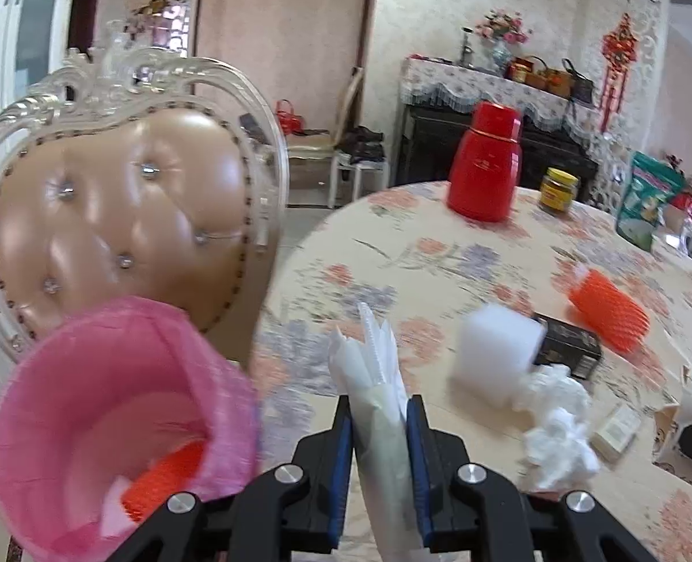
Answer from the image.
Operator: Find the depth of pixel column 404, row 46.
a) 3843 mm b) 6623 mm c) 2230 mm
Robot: c
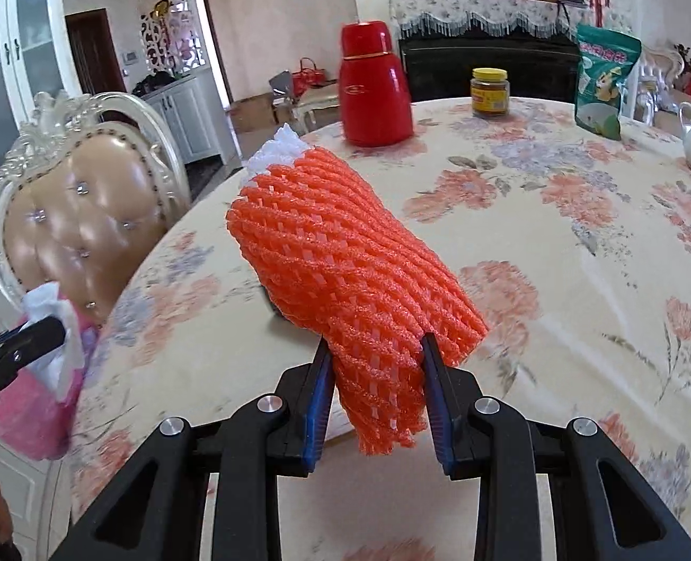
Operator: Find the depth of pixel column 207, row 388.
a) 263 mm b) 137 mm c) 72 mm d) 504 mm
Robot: a
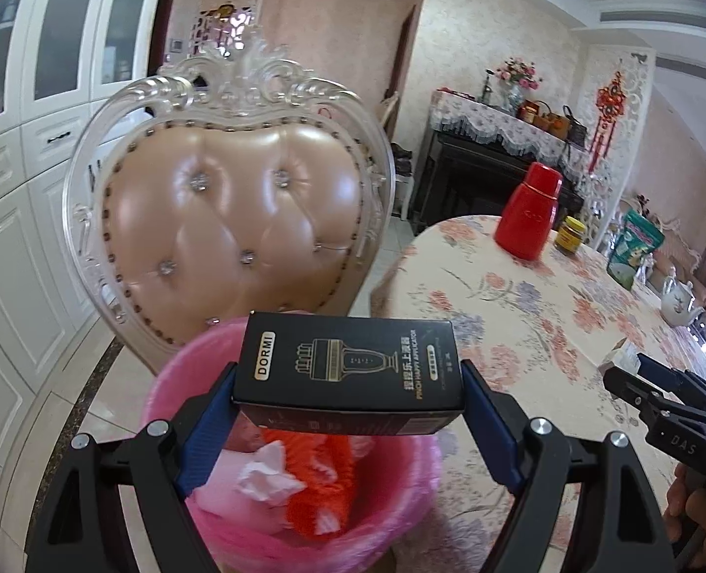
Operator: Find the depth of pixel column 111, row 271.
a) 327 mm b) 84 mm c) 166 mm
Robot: a
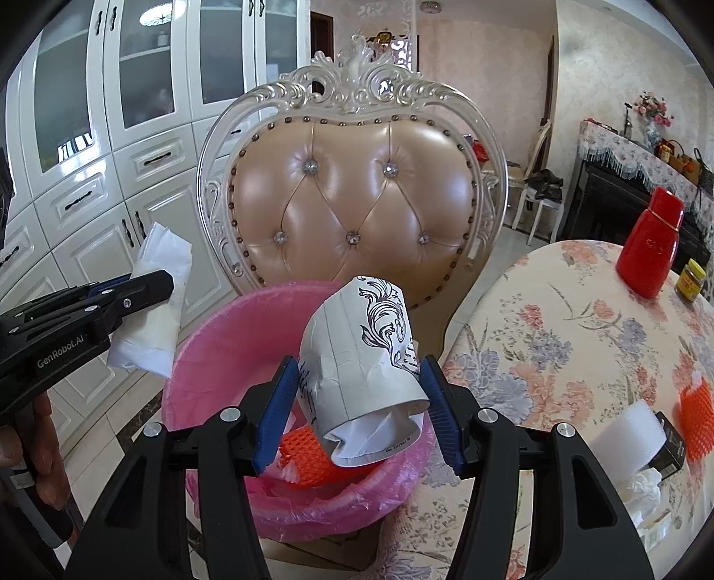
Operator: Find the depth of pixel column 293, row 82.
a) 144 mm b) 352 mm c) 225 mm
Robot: b
